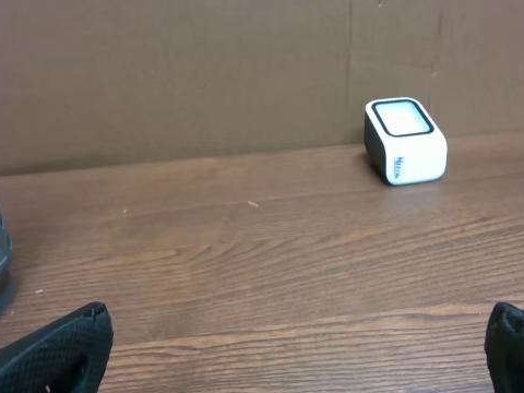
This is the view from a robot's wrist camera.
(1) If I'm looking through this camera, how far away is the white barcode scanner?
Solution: 479 mm
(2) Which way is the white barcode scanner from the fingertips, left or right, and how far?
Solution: Right by 150 mm
